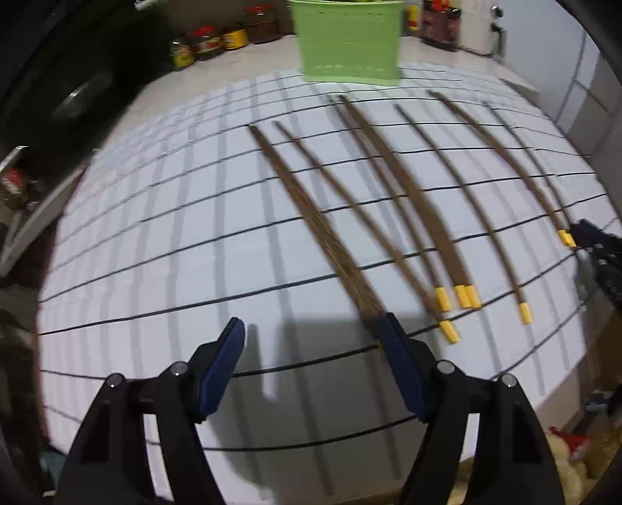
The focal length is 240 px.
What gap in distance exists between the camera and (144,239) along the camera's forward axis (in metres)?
0.176

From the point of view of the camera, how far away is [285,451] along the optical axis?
0.105 metres

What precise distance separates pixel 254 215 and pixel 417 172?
0.449ft

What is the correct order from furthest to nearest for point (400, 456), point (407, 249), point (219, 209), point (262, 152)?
point (262, 152) > point (219, 209) > point (407, 249) > point (400, 456)

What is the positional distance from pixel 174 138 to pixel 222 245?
0.203 metres

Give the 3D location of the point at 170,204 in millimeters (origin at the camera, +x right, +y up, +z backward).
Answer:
(-130, 54, -190)

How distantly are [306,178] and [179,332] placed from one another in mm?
149

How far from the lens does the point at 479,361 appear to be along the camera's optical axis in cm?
11.2

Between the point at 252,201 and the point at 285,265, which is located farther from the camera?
the point at 252,201

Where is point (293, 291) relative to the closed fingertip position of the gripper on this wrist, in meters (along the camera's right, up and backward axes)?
(-0.010, 0.017, -0.014)

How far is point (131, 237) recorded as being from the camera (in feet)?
0.590

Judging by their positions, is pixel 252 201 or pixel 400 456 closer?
pixel 400 456

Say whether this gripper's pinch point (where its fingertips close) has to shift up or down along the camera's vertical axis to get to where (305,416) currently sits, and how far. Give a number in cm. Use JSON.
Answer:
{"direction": "down", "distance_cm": 5.1}

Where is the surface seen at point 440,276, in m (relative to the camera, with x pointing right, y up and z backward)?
(0.083, -0.009, -0.137)

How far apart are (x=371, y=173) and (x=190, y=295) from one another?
6.48 inches

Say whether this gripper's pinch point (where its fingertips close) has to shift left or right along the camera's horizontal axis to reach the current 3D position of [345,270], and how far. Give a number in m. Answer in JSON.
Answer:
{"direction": "right", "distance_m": 0.021}

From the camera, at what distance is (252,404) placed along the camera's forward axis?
0.389 feet

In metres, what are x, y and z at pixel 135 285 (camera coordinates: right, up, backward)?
(-0.142, -0.019, -0.157)

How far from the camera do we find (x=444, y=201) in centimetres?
16.1

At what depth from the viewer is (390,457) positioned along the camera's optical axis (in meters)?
0.096

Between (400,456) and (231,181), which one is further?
(231,181)

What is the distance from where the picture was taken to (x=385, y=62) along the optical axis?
224 millimetres

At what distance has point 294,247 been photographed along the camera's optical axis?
0.157 m

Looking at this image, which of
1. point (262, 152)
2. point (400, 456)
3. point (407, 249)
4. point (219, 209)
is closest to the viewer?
point (400, 456)

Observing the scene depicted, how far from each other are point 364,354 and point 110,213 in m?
0.293

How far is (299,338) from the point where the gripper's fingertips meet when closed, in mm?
11

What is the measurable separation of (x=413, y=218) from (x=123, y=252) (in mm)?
249
